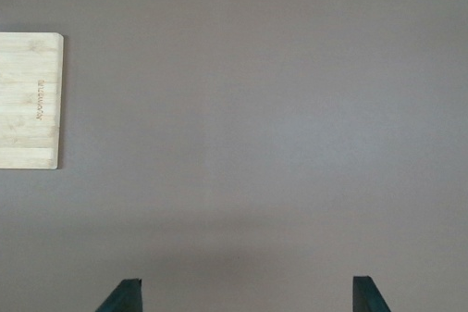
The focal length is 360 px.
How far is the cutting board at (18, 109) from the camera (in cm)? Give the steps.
Physical size ≈ 23.7 cm
Endpoints: (18, 32), (18, 168)
Apparent size = 168 - 32 = 136 px
Distance = focal length * physical size / apparent size = 360 * 23.7 / 136 = 62.7 cm
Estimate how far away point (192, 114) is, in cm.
62.1
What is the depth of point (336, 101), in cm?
61.9
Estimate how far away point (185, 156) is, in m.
0.62
